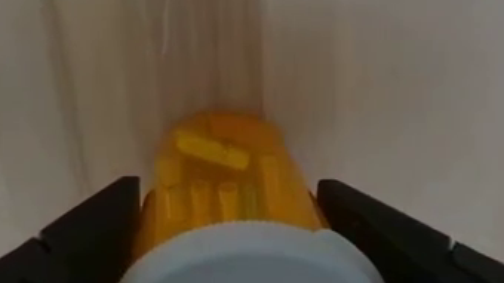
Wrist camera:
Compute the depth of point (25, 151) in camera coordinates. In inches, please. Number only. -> 4.8
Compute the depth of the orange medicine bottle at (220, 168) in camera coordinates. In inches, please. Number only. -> 3.9
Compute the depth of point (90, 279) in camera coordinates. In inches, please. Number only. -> 2.7
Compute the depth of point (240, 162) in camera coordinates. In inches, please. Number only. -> 4.0
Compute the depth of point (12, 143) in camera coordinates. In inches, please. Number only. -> 4.7
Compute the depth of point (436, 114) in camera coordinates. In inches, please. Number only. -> 5.3
